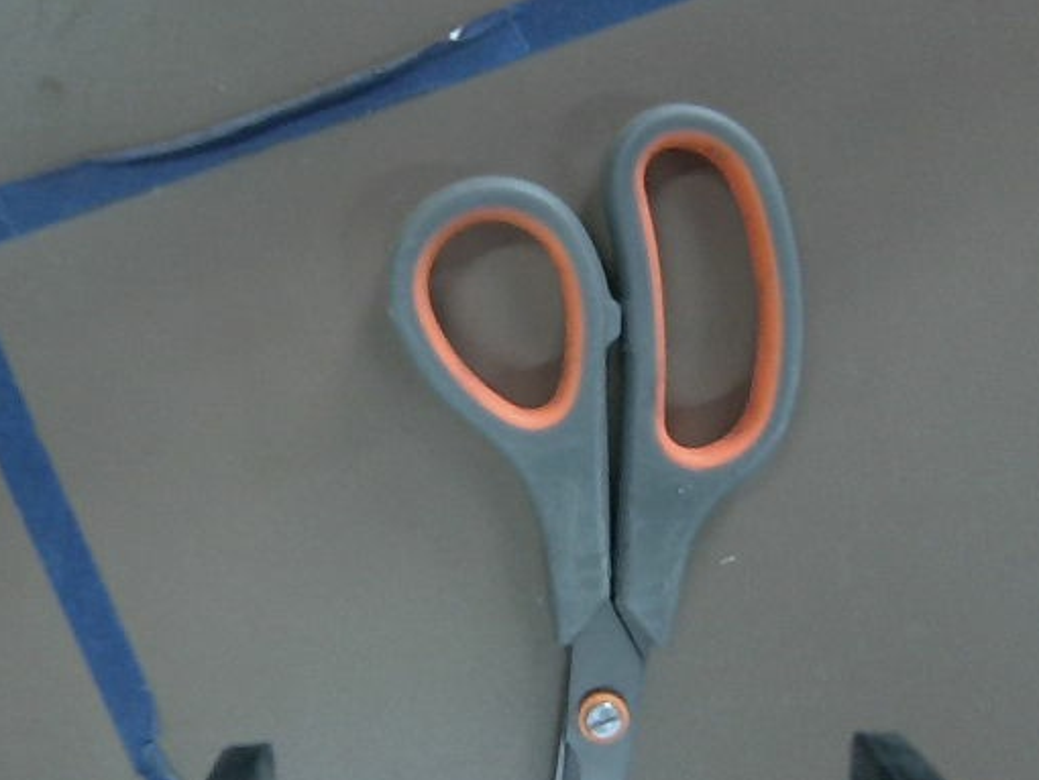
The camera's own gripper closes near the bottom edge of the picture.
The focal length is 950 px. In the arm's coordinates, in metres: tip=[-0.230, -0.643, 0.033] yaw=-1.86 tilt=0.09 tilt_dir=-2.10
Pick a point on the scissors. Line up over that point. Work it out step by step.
Scissors: at (616, 581)
Where the gripper would land: (528, 673)
Offset right in the picture ≈ 0.017 m
Offset up in the picture ≈ 0.021 m
Picture right, in the arm's axes = (cos(yaw), sin(yaw)) = (cos(-1.86), sin(-1.86)) = (-0.285, -0.958)
Picture up, in the arm's axes = (-sin(yaw), cos(yaw)) = (0.958, -0.285)
Move = offset right × picture right + offset up × picture up = 0.017 × (-0.285, -0.958) + 0.021 × (0.958, -0.285) = (0.015, -0.022) m
Target = tip + move = (-0.230, -0.643) + (0.015, -0.022) = (-0.215, -0.665) m
Distance to move = √(0.015² + (-0.022)²) = 0.027 m
Lined up before moving (within 0.02 m)? 0.027 ≥ 0.02, so no
